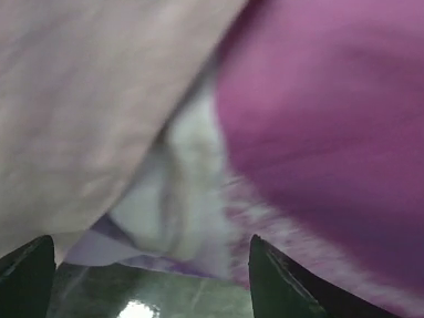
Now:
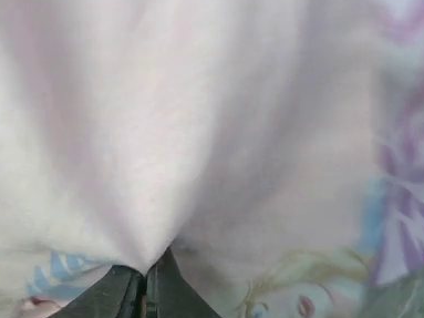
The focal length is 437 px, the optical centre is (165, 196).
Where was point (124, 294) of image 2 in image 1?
on the gripper
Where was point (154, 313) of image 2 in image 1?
on the gripper
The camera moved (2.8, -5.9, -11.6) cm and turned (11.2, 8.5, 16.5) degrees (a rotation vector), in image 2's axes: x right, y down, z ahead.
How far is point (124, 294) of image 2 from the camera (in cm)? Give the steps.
Match in image 1: it moves with the camera, so can't triangulate
Depth by eye ≈ 9.6 cm
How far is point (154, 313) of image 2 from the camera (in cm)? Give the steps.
Match in image 1: it moves with the camera, so can't triangulate
Depth by eye ≈ 8.6 cm
